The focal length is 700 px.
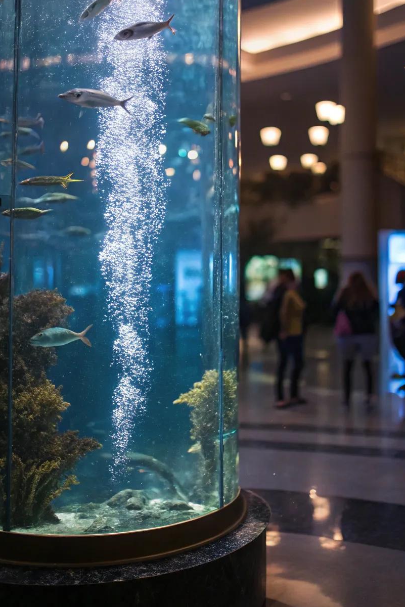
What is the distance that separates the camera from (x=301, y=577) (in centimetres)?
375

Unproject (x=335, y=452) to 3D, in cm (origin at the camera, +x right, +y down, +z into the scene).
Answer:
(123, 138, 647)

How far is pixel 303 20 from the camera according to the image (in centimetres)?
1804

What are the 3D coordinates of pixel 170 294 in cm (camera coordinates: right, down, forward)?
(-15, -4, 319)

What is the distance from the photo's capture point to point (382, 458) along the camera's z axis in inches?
247

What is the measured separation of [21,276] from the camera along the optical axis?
120 inches

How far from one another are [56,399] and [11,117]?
1.26 metres

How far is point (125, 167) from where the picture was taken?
122 inches

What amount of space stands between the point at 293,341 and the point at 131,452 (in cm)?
611

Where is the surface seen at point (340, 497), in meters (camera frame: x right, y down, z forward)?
(1.01, 1.42, 5.12)

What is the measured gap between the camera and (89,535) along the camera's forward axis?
289 centimetres

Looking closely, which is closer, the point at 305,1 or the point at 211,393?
the point at 211,393

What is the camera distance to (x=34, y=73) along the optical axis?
304 cm

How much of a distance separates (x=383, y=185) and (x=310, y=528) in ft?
54.6

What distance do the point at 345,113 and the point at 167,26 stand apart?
43.2ft

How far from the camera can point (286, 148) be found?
27.8 m

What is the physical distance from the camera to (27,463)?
3022 mm

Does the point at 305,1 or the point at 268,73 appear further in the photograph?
the point at 268,73

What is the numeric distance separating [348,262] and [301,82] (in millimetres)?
8240

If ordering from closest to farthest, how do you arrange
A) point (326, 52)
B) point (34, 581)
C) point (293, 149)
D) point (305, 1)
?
point (34, 581), point (305, 1), point (326, 52), point (293, 149)

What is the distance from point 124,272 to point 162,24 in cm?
112

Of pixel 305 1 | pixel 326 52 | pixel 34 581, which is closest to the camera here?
pixel 34 581
